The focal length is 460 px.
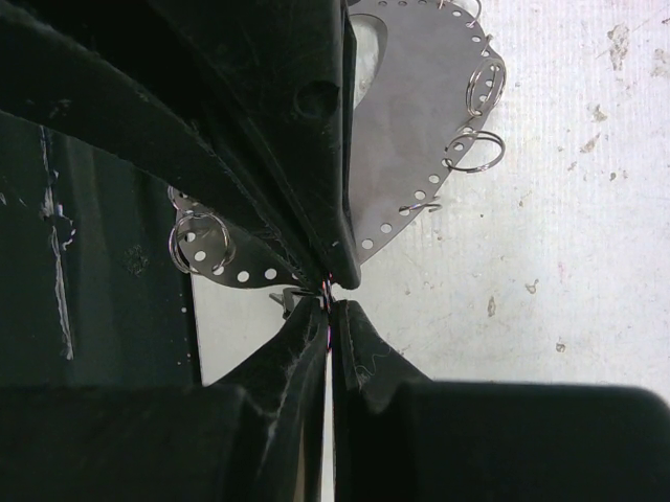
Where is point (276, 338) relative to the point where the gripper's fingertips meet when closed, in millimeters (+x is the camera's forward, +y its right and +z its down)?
(-44, -11, 2)

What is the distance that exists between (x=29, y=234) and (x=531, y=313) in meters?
0.265

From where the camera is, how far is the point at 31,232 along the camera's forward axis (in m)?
0.232

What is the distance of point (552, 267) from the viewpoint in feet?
0.784

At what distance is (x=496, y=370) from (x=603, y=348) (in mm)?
60

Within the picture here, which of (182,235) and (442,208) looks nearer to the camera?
(182,235)

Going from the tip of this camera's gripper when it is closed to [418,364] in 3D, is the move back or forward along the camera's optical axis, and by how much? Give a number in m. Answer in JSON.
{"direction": "forward", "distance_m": 0.094}

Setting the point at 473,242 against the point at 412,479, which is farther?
the point at 473,242

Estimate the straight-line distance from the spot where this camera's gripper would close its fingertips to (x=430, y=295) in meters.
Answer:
0.105

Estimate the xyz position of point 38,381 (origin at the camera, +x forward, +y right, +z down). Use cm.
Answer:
(24.1, -15.8, 6.9)

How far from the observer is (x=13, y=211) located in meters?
0.231

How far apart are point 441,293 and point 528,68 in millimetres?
123

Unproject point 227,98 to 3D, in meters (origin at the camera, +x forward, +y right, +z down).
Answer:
(0.077, -0.018, -0.026)

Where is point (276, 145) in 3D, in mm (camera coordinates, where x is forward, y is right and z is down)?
(87, -11, -20)

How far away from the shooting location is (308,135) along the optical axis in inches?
3.43

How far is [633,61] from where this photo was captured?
0.747ft

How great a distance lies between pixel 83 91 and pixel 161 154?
0.072ft

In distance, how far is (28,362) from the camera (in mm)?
240

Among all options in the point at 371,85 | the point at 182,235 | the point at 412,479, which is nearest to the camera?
the point at 412,479

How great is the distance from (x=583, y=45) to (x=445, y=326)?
0.160m

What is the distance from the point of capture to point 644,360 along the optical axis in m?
0.245

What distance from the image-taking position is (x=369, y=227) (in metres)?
0.180

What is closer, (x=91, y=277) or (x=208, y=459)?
(x=208, y=459)

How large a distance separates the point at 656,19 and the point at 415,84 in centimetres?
12.8

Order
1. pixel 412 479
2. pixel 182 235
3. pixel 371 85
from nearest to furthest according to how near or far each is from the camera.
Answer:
1. pixel 412 479
2. pixel 182 235
3. pixel 371 85

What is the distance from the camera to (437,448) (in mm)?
31

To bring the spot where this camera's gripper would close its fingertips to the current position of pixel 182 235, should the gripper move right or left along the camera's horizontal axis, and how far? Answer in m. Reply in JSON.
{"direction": "left", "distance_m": 0.052}
